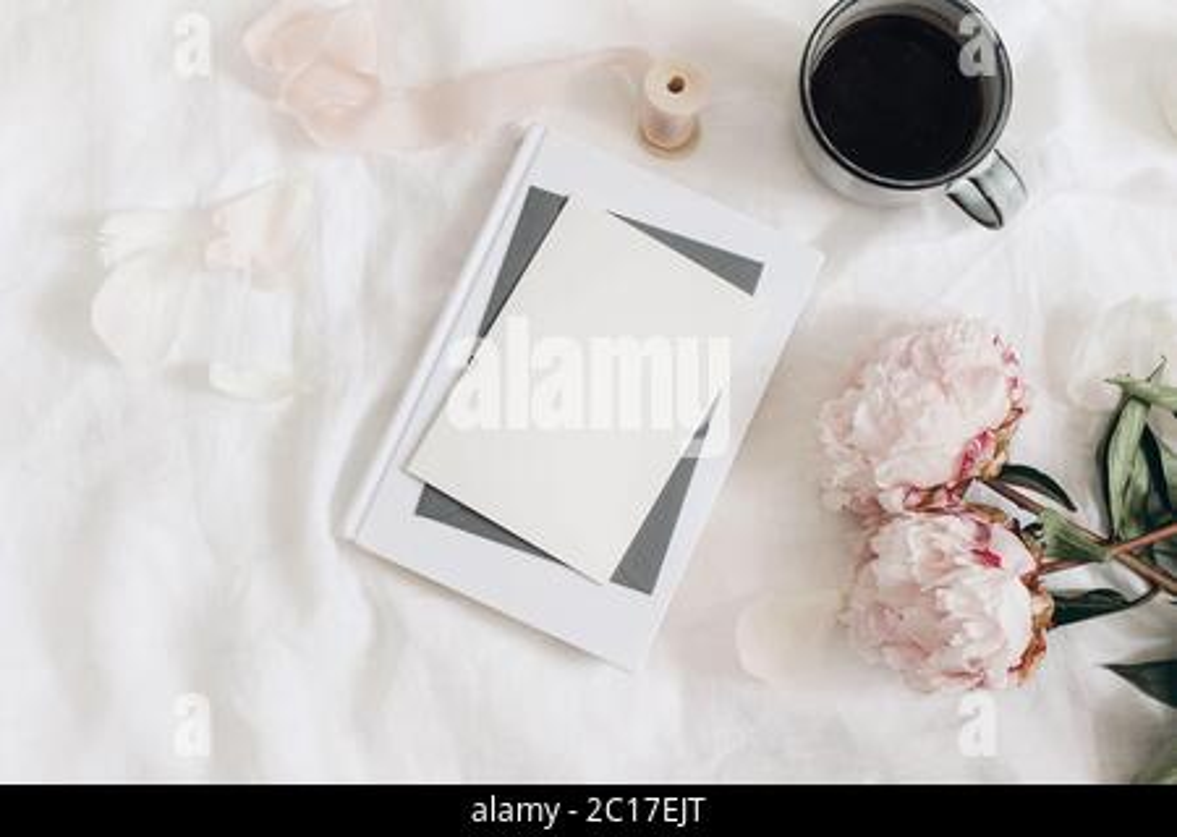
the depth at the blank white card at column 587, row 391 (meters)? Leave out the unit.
0.918

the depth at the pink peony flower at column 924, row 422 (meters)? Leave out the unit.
0.845

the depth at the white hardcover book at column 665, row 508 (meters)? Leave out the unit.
0.912

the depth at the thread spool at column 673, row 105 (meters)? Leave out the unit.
0.906

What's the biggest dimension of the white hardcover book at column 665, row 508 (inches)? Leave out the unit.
8.2

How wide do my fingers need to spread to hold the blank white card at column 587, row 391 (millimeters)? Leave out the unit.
105

